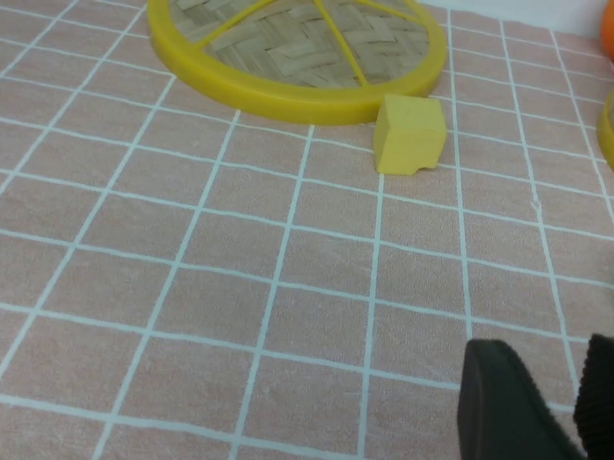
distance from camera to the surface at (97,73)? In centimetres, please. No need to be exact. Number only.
37
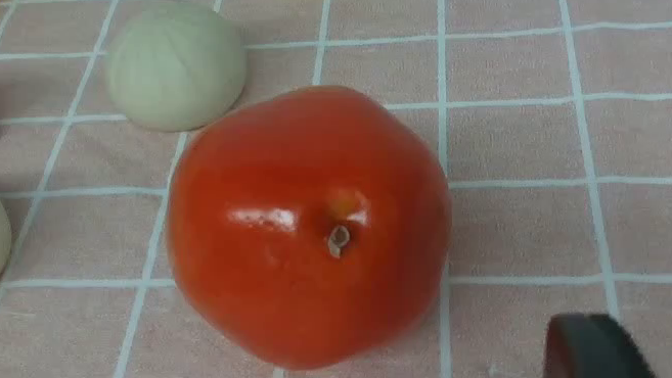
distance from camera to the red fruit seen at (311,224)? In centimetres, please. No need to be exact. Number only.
22
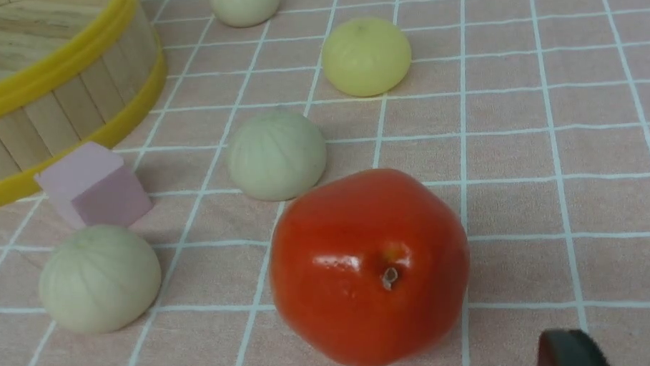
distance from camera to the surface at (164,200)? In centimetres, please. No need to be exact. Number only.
37
